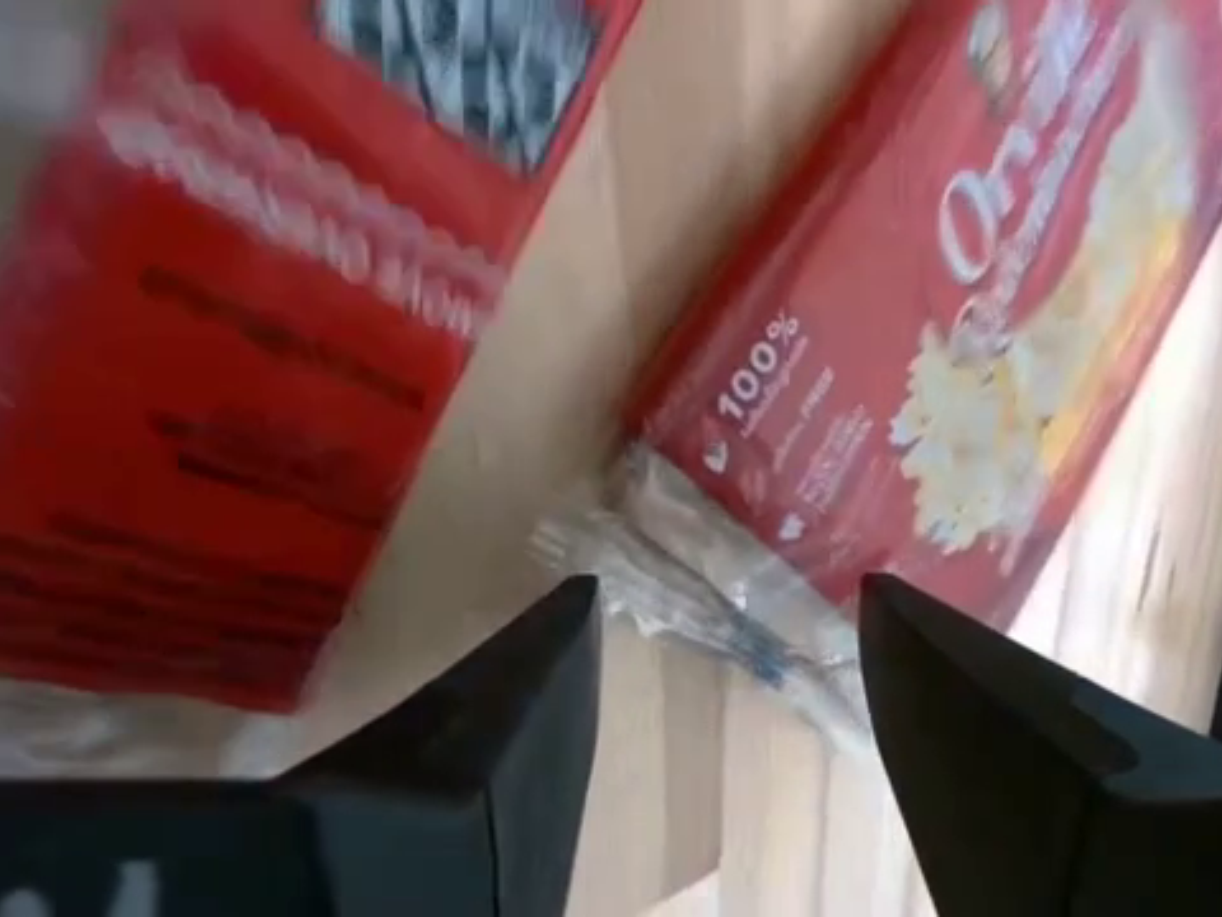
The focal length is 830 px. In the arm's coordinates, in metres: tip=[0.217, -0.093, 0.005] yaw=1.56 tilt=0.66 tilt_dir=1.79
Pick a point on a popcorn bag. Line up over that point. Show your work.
Popcorn bag: at (999, 304)
Going straight down, the gripper lands at: (670, 570)
Error right in the image: about 0.064 m
Error up in the image: about 0.038 m
Image right, in the arm's axes = (cos(yaw), sin(yaw)) = (cos(1.56), sin(1.56)) = (0.011, 1.000)
Image up, in the arm's axes = (-sin(yaw), cos(yaw)) = (-1.000, 0.011)
Move = error right * image right + error up * image up = 0.064 * (0.011, 1.000) + 0.038 * (-1.000, 0.011) = (-0.037, 0.064) m
Goal = tip + move = (0.217, -0.093) + (-0.037, 0.064) = (0.180, -0.029) m
Length of the move = sqrt((-0.037)^2 + 0.064^2) = 0.074 m
Lined up already (within 0.02 m)? 0.074 >= 0.02, so no
